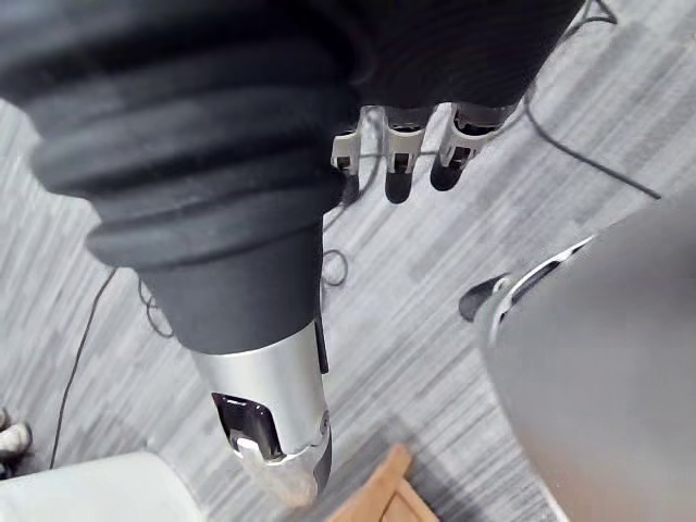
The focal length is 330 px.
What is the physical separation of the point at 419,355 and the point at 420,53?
1.955 feet

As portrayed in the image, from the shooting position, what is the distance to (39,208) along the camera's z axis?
1262 mm

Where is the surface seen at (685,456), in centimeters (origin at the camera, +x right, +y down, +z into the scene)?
(7.7, 4.1, 7.1)

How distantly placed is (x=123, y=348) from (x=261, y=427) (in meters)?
1.148

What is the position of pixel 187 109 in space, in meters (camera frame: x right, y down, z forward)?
(-0.019, -0.021, 0.043)

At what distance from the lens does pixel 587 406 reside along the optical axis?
0.100 metres

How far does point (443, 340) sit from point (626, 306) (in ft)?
1.700

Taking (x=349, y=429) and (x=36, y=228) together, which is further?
(x=36, y=228)

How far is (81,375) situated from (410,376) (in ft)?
3.689

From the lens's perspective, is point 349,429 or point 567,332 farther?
point 349,429

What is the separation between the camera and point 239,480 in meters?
0.798

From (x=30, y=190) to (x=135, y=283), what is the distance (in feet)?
2.570

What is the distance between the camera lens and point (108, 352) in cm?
104.0

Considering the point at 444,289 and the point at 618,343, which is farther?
the point at 444,289

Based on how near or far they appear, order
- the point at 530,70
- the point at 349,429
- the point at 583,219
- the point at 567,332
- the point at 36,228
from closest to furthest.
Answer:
the point at 530,70
the point at 567,332
the point at 583,219
the point at 349,429
the point at 36,228

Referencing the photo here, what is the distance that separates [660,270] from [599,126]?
56.2 cm

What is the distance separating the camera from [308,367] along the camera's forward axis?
68 millimetres

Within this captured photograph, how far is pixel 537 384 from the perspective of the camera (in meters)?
0.122

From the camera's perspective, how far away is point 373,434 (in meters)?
0.649

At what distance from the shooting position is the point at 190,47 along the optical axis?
39 millimetres

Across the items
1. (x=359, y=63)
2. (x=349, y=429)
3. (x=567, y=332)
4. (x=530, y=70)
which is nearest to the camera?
(x=359, y=63)

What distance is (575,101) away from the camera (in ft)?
1.709

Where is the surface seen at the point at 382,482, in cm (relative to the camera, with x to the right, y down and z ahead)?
(6.9, 33.1, 52.1)
